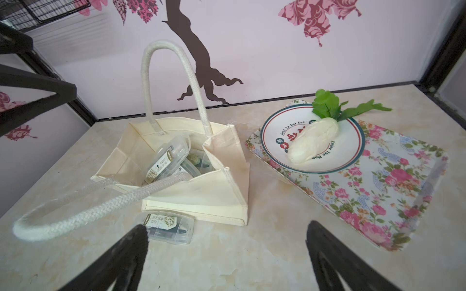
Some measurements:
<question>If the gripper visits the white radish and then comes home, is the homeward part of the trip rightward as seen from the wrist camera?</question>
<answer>No.</answer>
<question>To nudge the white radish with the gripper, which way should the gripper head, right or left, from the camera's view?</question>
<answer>Right.</answer>
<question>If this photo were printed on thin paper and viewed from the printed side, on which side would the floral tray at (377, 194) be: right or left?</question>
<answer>Right.</answer>
